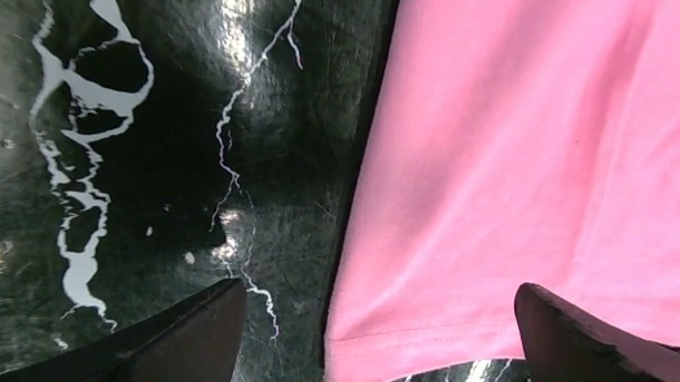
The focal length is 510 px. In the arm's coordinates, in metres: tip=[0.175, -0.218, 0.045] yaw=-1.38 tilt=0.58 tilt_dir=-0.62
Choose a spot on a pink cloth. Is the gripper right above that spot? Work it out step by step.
Pink cloth: at (589, 89)
Where the gripper would land: (336, 241)
Error right in the image ~ 0.103 m
Error up in the image ~ 0.046 m
Image right, in the arm's axes = (cos(yaw), sin(yaw)) = (cos(-1.38), sin(-1.38)) = (0.190, -0.982)
Image up, in the arm's axes = (-sin(yaw), cos(yaw)) = (0.982, 0.190)
Move = error right * image right + error up * image up = 0.103 * (0.190, -0.982) + 0.046 * (0.982, 0.190) = (0.065, -0.092) m
New position = tip + move = (0.175, -0.218) + (0.065, -0.092) = (0.240, -0.310) m
Length of the move = sqrt(0.065**2 + (-0.092)**2) = 0.113 m
Lined up (within 0.02 m)? 0.113 >= 0.02, so no
